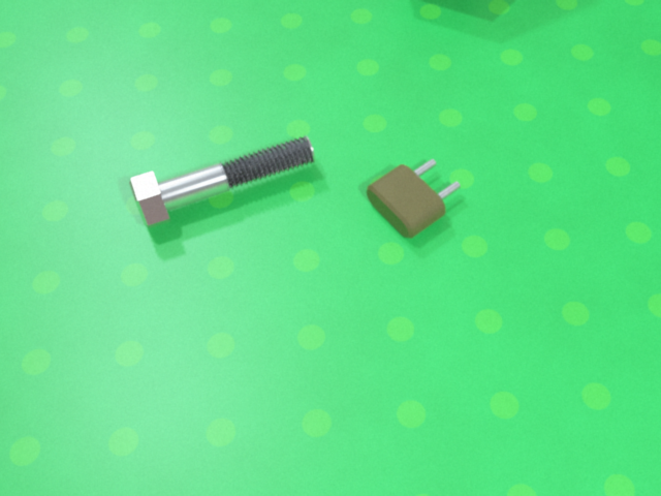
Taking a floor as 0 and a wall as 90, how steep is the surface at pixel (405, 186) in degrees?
0

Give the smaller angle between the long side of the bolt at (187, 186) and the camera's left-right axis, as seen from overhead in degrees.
21

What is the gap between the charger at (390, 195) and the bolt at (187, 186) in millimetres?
32

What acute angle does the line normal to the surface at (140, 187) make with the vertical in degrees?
1

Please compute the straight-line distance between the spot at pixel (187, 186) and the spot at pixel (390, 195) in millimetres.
102

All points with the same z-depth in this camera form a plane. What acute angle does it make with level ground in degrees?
32

